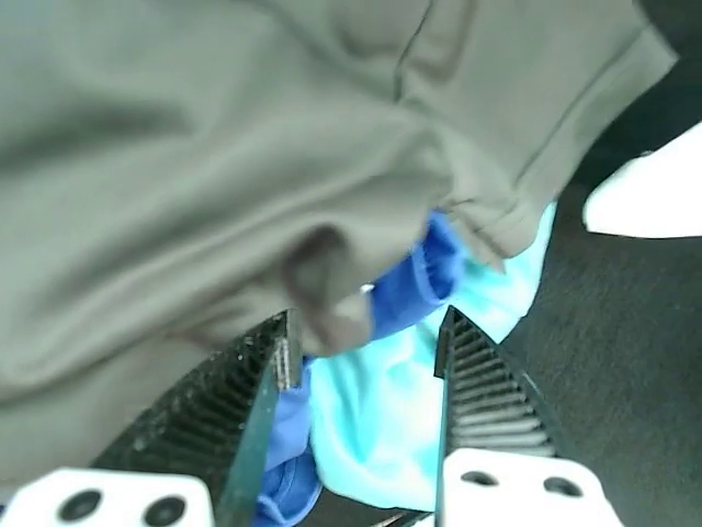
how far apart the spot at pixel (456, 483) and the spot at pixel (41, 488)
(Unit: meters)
0.064 meters.
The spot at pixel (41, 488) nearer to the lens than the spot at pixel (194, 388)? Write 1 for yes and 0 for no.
1
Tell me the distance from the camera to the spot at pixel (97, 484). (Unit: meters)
0.077 meters.
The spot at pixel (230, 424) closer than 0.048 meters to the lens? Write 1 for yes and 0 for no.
0
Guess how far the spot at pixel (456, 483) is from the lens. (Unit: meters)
0.079 meters.
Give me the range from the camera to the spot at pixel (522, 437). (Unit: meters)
0.093 meters.
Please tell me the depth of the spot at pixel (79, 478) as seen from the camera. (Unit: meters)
0.078 meters.
